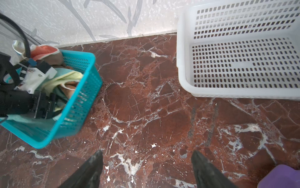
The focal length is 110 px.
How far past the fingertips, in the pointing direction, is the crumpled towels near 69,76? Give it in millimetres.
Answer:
253 mm
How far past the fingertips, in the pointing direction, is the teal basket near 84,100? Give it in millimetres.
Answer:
230 mm
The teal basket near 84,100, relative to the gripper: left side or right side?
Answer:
left
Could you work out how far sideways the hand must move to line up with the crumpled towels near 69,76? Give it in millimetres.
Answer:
231 mm to the left
